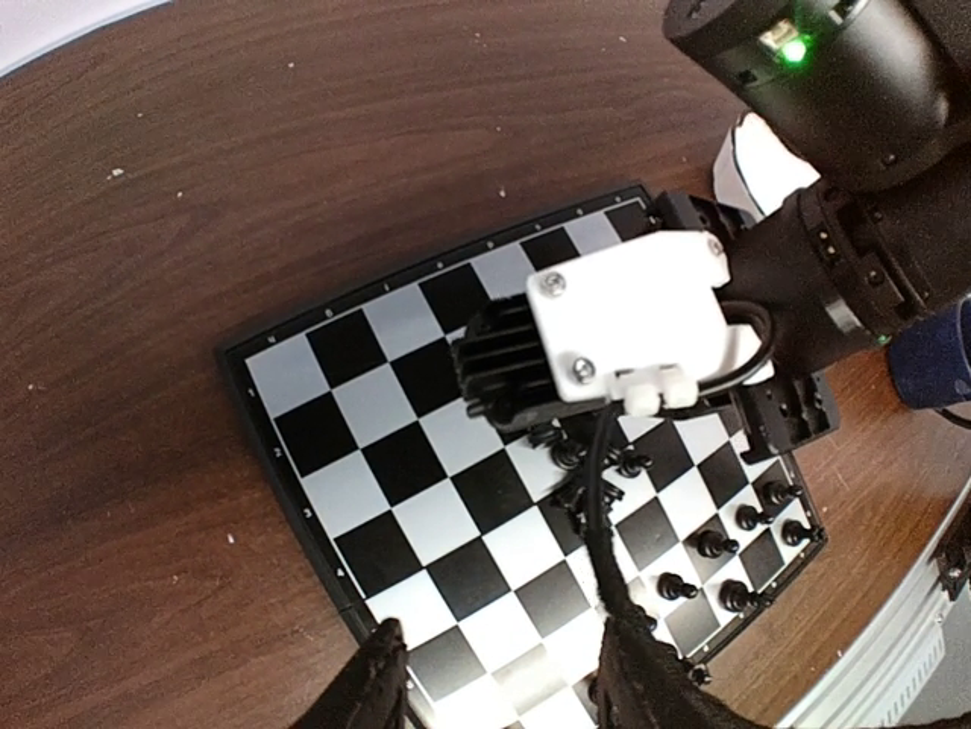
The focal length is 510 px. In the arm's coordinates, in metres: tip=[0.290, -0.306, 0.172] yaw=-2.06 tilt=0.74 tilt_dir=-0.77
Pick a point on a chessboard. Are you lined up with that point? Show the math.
Chessboard: pixel (427, 517)
Where the gripper would land if lowered vertically: (427, 573)
Error right in the image: about -0.001 m
Error up in the image: about 0.027 m
Image right, in the arm's axes = (cos(yaw), sin(yaw)) = (cos(-2.06), sin(-2.06)) = (-0.470, -0.883)
Image up, in the arm's axes = (-sin(yaw), cos(yaw)) = (0.883, -0.470)
Move = error right * image right + error up * image up = -0.001 * (-0.470, -0.883) + 0.027 * (0.883, -0.470) = (0.024, -0.012) m
Target = tip + move = (0.290, -0.306) + (0.024, -0.012) = (0.314, -0.318) m
Length of the move = sqrt(0.024^2 + (-0.012)^2) = 0.027 m
Lined up (within 0.02 m)? 0.027 >= 0.02, so no
